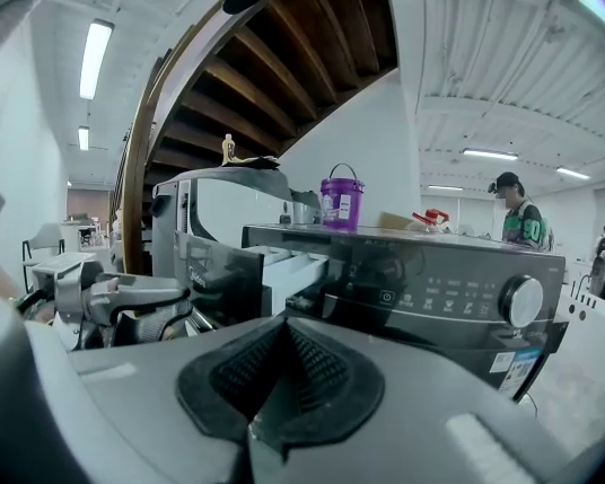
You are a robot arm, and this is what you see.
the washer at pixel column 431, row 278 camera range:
18.8 centimetres.
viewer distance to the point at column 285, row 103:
126.8 centimetres.
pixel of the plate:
Plate not found.
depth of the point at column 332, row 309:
25.2 centimetres.
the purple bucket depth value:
58.4 centimetres.
